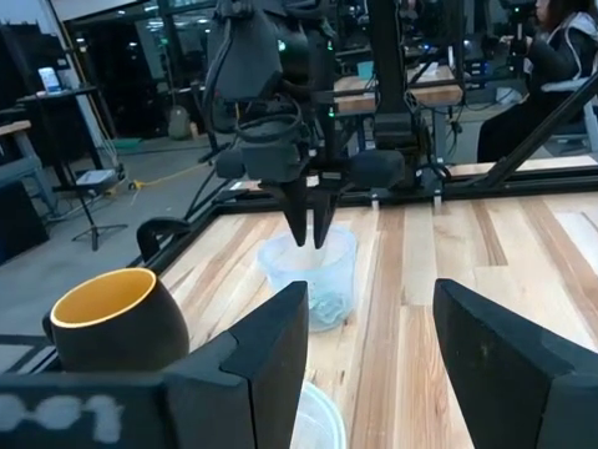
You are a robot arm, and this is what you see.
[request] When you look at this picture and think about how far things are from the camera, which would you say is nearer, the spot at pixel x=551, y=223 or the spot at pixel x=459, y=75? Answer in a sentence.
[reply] Measured from the camera, the closer of the spot at pixel x=551, y=223 and the spot at pixel x=459, y=75 is the spot at pixel x=551, y=223.
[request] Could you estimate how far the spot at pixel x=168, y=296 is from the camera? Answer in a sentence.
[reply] From where the picture was taken, the spot at pixel x=168, y=296 is about 392 millimetres away.
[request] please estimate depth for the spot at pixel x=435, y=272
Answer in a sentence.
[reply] The distance from the camera to the spot at pixel x=435, y=272 is 496 millimetres.
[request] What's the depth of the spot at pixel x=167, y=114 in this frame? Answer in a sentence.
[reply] Seen from the camera, the spot at pixel x=167, y=114 lies at a depth of 4889 millimetres.
